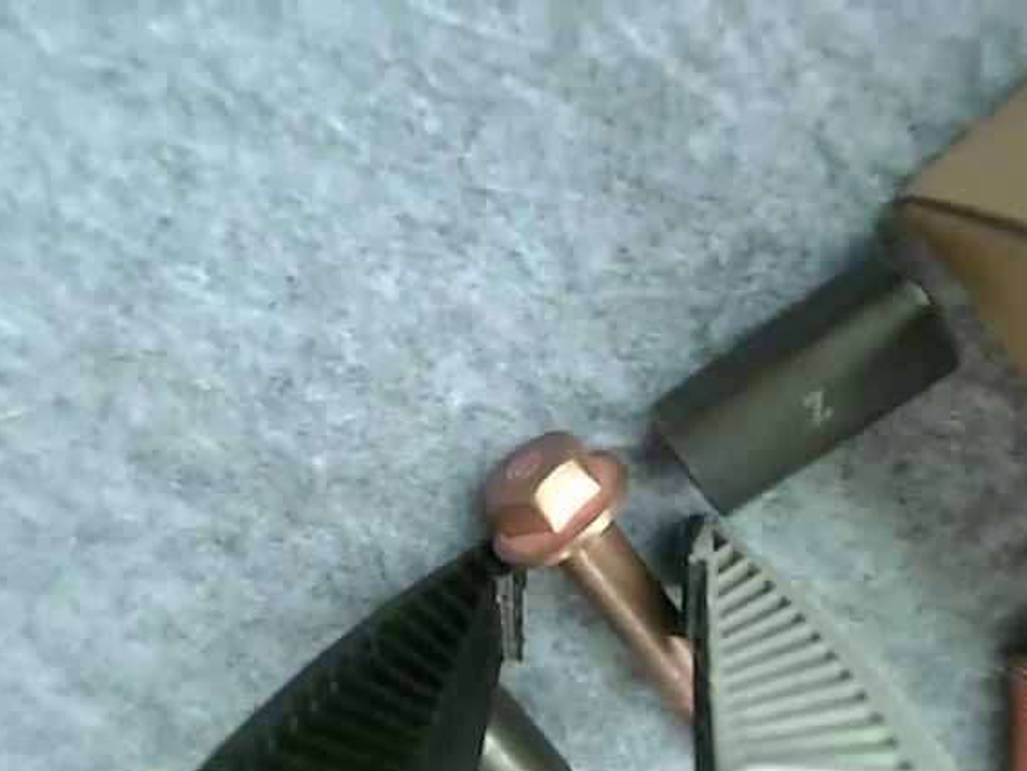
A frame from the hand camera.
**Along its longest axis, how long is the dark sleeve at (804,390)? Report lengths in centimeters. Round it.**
Roughly 4 cm.

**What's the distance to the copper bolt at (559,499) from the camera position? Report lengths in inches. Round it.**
Roughly 4 in from the viewpoint.

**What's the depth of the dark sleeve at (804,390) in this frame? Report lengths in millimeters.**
Roughly 99 mm from the viewpoint.

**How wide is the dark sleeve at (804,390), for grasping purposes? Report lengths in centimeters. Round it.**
Best guess: 2 cm.

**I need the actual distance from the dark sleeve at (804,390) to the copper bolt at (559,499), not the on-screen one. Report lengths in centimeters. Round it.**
I'd say 3 cm.

